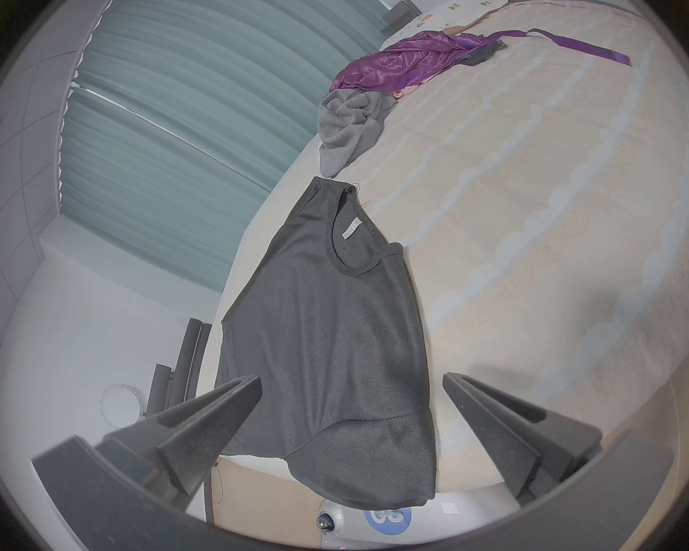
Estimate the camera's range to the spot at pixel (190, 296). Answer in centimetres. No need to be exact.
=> Roughly 216 centimetres.
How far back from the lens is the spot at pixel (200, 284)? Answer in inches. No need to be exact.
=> That's 91 inches.
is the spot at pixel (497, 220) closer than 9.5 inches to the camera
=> Yes.
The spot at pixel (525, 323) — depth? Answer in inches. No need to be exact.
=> About 3 inches from the camera.
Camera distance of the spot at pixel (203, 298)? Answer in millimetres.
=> That's 2288 millimetres.
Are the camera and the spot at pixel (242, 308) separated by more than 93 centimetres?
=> No.
